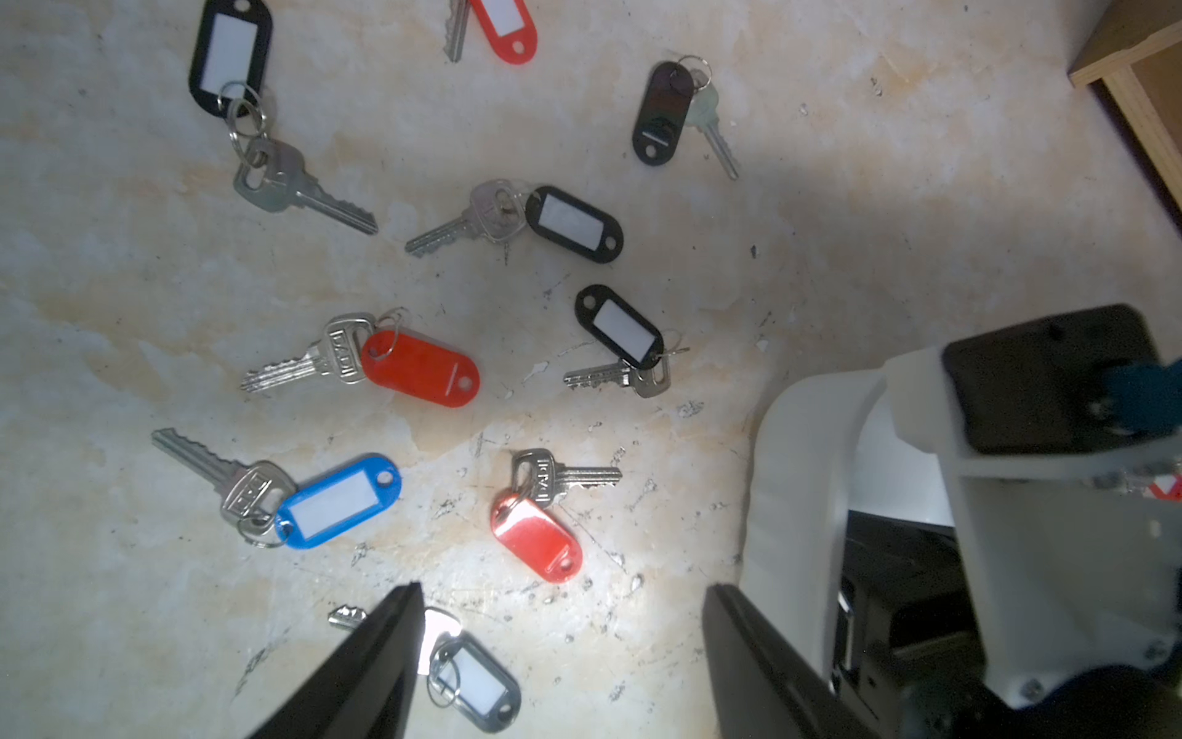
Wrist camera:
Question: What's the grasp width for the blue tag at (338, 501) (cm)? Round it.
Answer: 2 centimetres.

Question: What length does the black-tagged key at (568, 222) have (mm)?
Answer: 48 millimetres.

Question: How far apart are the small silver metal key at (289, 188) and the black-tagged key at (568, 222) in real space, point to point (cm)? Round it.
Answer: 11 centimetres.

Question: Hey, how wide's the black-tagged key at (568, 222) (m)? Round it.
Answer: 0.02 metres.

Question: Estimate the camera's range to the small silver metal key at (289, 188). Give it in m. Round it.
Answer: 0.16 metres.

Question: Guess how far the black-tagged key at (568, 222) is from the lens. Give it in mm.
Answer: 191 millimetres.

